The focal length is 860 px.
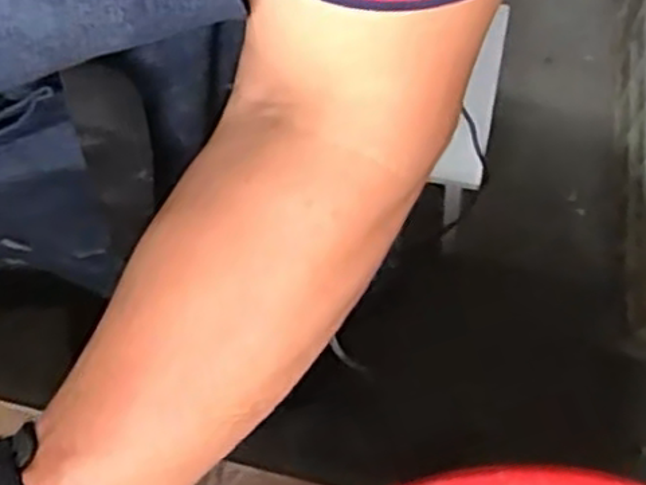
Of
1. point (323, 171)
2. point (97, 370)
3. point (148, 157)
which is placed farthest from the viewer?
point (148, 157)

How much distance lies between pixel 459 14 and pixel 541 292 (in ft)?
3.752

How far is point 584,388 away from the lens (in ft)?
4.263

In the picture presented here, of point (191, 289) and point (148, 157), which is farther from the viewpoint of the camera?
point (148, 157)

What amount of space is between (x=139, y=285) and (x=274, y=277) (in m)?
0.056

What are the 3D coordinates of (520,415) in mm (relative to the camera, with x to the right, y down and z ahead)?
(316, 277, 1344)

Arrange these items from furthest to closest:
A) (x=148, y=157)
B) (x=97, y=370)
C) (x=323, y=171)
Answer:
(x=148, y=157)
(x=97, y=370)
(x=323, y=171)

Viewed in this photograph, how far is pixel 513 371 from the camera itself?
1360 millimetres

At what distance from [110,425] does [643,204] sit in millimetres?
907

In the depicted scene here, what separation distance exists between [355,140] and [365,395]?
4.050 ft

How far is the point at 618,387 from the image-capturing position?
4.214 ft

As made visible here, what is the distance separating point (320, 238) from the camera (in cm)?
28.4

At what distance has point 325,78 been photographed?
26.9cm

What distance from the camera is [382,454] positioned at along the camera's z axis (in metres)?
1.442

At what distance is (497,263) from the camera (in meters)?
1.386

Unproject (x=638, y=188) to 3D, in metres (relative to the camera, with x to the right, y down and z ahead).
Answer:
(0.419, -0.071, 1.094)

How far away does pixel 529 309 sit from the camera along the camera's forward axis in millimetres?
1355

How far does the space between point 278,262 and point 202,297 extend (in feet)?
0.100

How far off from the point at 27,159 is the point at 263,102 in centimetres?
20.1

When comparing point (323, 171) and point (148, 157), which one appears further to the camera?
point (148, 157)

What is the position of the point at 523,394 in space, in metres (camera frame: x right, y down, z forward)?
(0.322, 0.244, 1.349)

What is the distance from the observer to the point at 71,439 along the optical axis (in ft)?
1.026
